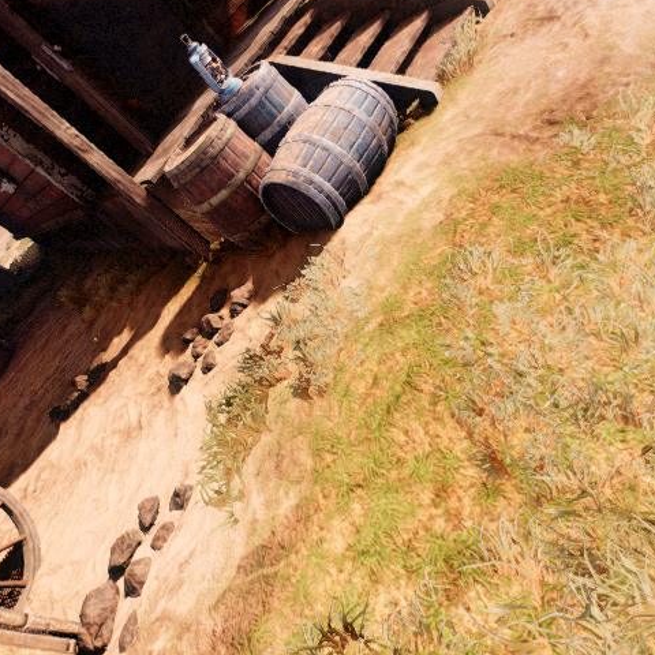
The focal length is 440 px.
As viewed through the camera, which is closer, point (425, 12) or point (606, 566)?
point (606, 566)

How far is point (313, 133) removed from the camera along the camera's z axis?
2.72 m

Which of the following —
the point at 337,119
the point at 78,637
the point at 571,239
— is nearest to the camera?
the point at 571,239

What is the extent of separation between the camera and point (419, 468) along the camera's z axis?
5.24 ft

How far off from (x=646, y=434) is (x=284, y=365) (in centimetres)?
145

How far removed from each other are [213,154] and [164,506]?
2.19 meters

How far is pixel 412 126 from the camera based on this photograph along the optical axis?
3.19 metres

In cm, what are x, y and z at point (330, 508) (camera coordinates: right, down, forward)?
(1, 66, 169)

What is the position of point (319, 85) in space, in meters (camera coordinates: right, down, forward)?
(-0.07, -2.07, 3.53)

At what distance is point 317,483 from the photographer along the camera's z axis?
1767 millimetres

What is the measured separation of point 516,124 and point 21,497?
456cm

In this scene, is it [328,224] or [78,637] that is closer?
[78,637]

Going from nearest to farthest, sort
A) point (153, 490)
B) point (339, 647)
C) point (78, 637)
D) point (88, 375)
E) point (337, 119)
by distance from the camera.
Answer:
point (339, 647), point (78, 637), point (153, 490), point (337, 119), point (88, 375)

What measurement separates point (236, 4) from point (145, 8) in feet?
29.4

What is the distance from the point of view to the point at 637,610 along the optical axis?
45.5 inches

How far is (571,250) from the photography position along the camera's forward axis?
5.73ft

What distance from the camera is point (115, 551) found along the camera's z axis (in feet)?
7.53

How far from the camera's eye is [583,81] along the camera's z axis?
89.4 inches

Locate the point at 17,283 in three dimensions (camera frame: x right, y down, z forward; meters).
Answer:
(-7.29, -1.07, 9.94)

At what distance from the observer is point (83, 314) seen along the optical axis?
17.9 feet

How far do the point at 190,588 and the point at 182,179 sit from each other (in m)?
2.42

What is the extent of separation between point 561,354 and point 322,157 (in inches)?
72.3

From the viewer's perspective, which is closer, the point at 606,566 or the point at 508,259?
the point at 606,566
